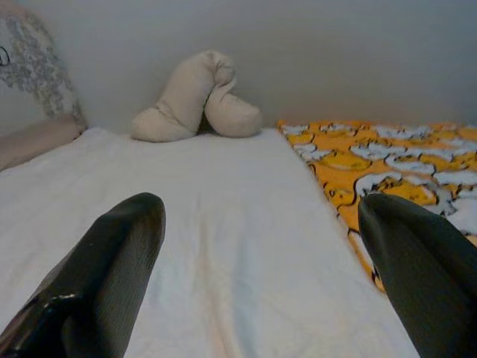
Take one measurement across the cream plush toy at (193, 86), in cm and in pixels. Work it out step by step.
Actual span ≈ 25.3 cm
Endpoints: (192, 57), (196, 131)
Apparent span = √((196 - 192)² + (131 - 57)²) = 74 px
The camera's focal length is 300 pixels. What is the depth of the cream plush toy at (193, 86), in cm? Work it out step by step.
Distance = focal length · actual span / apparent span = 300 · 25.3 / 74 = 102.6 cm
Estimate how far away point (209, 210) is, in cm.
54.4
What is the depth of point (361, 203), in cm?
10.1
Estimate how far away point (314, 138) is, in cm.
96.6
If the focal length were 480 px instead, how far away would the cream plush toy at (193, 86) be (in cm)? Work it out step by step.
Distance = focal length · actual span / apparent span = 480 · 25.3 / 74 = 164.1 cm
